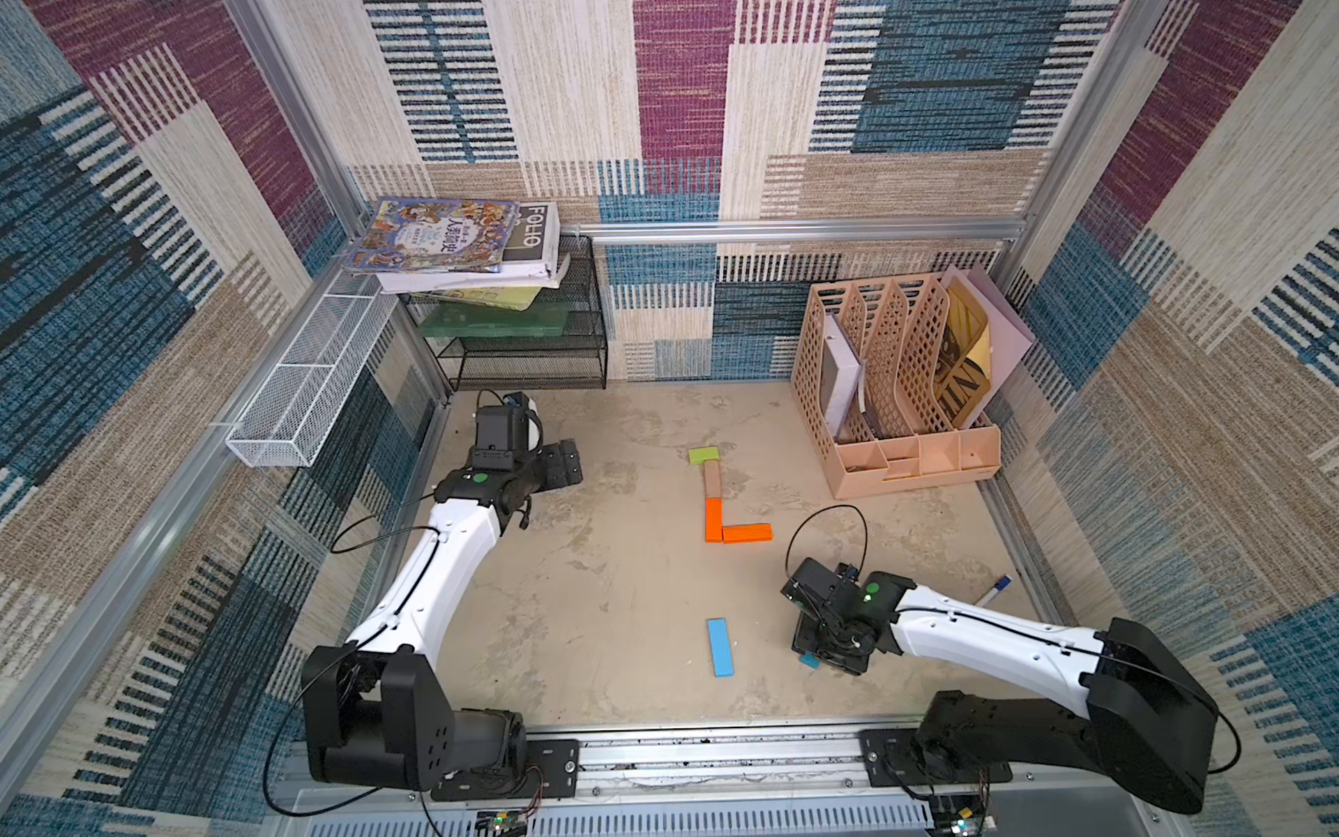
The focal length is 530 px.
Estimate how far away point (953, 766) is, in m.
0.658
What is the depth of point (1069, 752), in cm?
50.4
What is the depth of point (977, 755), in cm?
62.0
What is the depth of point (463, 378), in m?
1.137
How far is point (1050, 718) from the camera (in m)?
0.532
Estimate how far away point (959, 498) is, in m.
1.030
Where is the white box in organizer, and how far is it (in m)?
(840, 367), 0.959 m
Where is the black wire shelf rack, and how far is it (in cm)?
(473, 364), 121.0 cm
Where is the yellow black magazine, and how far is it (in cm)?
(963, 372), 99.6 cm
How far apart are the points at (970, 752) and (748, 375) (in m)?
0.842
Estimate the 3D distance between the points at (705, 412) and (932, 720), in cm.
70.7
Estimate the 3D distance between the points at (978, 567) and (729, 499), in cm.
45.5
